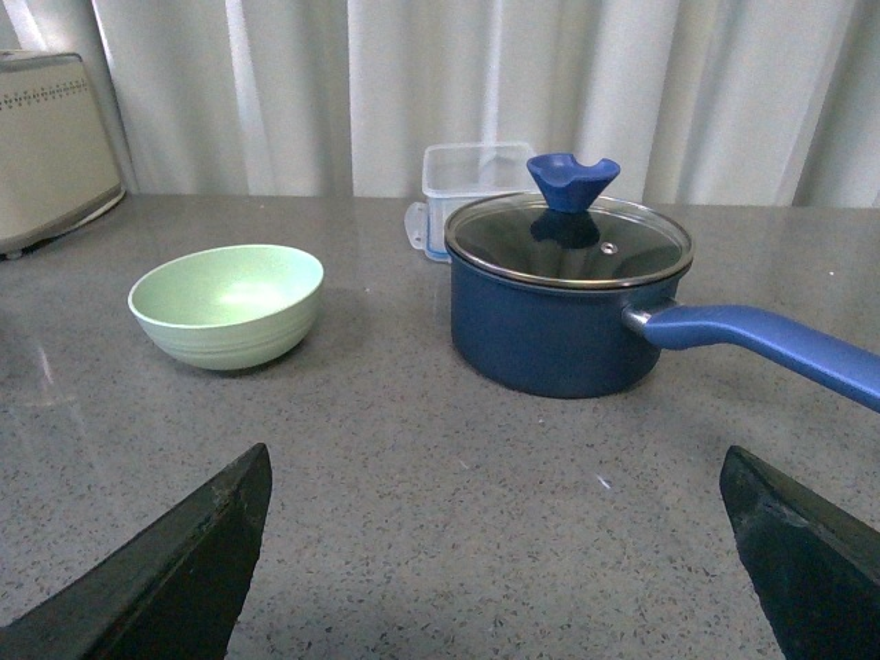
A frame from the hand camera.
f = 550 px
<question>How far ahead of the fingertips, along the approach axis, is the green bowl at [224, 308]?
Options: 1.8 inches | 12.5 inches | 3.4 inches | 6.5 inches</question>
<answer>12.5 inches</answer>
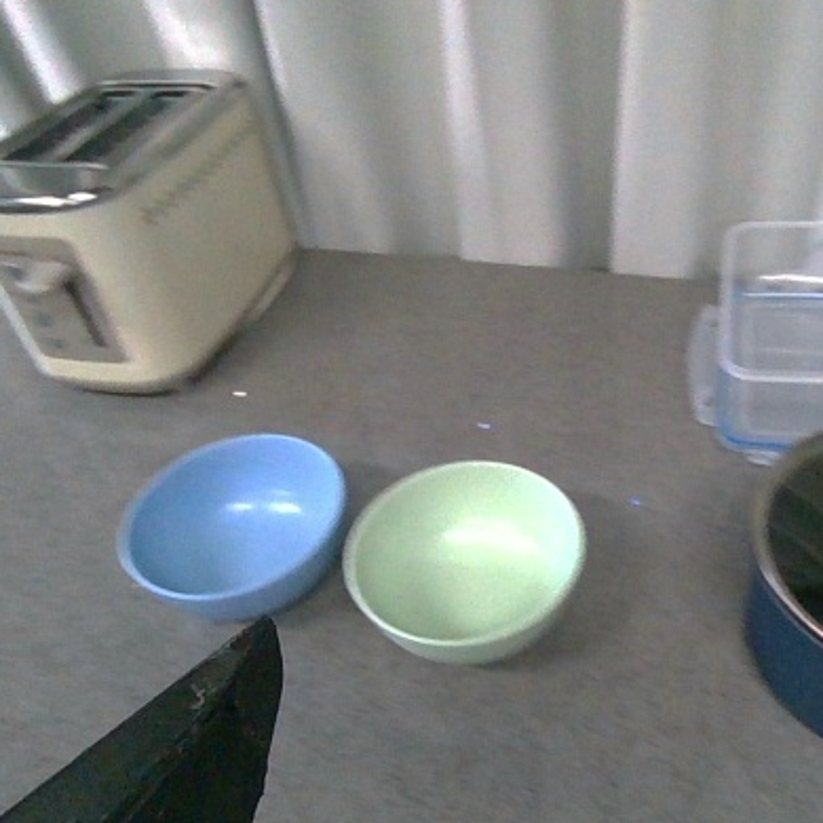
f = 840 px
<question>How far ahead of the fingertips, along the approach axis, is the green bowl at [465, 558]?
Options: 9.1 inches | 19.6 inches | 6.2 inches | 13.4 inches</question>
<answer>13.4 inches</answer>
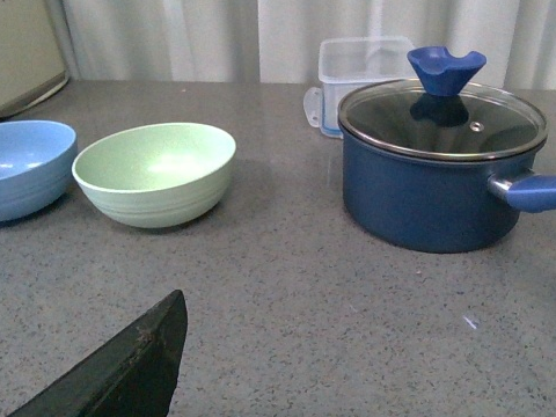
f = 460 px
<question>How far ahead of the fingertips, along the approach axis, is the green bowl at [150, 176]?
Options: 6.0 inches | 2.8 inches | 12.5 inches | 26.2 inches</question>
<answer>12.5 inches</answer>
